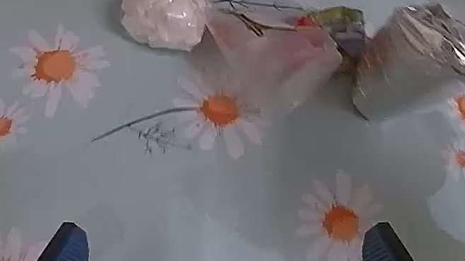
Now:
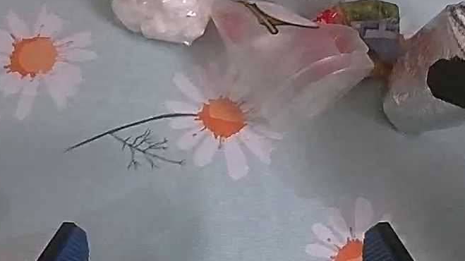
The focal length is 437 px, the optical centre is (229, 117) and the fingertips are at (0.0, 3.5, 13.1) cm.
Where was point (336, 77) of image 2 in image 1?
[314, 73]
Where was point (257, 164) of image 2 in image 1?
[251, 146]
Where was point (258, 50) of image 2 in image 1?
[248, 52]
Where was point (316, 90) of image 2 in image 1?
[297, 84]
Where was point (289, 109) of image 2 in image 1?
[276, 101]
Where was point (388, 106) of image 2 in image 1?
[356, 96]
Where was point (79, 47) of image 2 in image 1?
[94, 57]
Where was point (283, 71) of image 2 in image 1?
[270, 70]
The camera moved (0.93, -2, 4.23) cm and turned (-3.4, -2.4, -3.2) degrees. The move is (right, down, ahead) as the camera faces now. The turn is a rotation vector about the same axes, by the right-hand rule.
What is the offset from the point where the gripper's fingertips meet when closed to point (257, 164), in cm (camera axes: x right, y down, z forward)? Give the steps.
In image 1: (251, 146)
Lens distortion: small
Corrected for the turn = (251, 146) rotated by (3.4, 2.4, 3.2) degrees = (268, 122)
Parallax in y = 122 - 164 = -42 px
Pixels from centre = 122 - 117 = 5 px
Depth = (focal length × move down - pixels from centre × move ahead) / parallax = (437 × (-2) - 5 × 4.23) / (-42) = (-874 - 21.15) / (-42) = -895.15 / (-42) = 21.3 cm
Right of the camera = (x - centre x) × depth / focal length = (257 - 229) × 21.3 / 437 = 1.4 cm
Down from the camera = (y - centre y) × depth / focal length = (164 - 117) × 21.3 / 437 = 2.3 cm
Offset = (right, down, depth) - fingertips = (1.4, 2.3, 21.3) - (0.0, 3.5, 13.1) = (1.4, -1.2, 8.2) cm
Between the fingers? no
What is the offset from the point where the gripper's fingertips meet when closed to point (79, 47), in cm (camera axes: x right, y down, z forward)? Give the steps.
In image 1: (94, 57)
Lens distortion: small
Corrected for the turn = (94, 57) rotated by (3.4, 2.4, 3.2) degrees = (117, 24)
Parallax in x = 117 - 79 = 38 px
Pixels from centre = 117 - 229 = -112 px
Depth = (focal length × move right - pixels from centre × move ahead) / parallax = (437 × 0.93 - (-112) × 4.23) / 38 = (406.41 - (-473.76)) / 38 = 880.17 / 38 = 23.2 cm
Right of the camera ≈ -8.4 cm
Down from the camera ≈ -3.9 cm
Offset = (right, down, depth) - fingertips = (-8.4, -3.9, 23.2) - (0.0, 3.5, 13.1) = (-8.4, -7.4, 10.1) cm
Between the fingers? no
